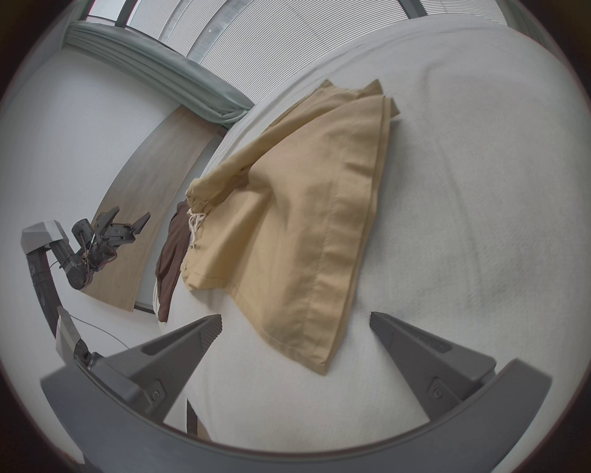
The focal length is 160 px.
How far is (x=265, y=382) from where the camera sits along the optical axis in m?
0.10

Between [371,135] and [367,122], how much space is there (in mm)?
11

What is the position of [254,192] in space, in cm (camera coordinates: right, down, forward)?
(-5.2, -5.6, 19.8)

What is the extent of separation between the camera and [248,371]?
0.366 feet

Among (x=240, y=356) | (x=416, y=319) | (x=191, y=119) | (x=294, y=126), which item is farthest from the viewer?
(x=191, y=119)

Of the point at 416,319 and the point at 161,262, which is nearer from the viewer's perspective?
the point at 416,319

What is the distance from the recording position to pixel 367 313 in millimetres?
78

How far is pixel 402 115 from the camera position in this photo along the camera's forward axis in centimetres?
10.4

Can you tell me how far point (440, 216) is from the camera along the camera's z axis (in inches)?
2.68

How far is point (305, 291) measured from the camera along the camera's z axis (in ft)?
0.28

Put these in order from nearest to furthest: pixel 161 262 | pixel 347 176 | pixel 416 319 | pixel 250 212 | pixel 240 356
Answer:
pixel 416 319 < pixel 347 176 < pixel 240 356 < pixel 250 212 < pixel 161 262

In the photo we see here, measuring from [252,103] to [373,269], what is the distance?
143.1 centimetres

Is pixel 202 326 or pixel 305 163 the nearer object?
pixel 202 326

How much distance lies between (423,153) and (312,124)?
9.2cm

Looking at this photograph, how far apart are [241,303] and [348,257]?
123 mm

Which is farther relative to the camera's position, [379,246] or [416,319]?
[379,246]

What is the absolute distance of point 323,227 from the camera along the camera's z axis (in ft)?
0.28

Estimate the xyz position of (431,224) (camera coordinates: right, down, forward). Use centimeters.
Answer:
(7.5, -0.7, 7.1)

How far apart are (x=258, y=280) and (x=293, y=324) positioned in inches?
2.73

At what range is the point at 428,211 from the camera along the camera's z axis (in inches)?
2.91

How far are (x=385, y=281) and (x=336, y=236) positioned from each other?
0.122ft

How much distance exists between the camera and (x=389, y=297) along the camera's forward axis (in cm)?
7.4

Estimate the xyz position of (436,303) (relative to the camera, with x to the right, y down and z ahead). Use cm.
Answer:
(6.7, 3.2, 5.7)
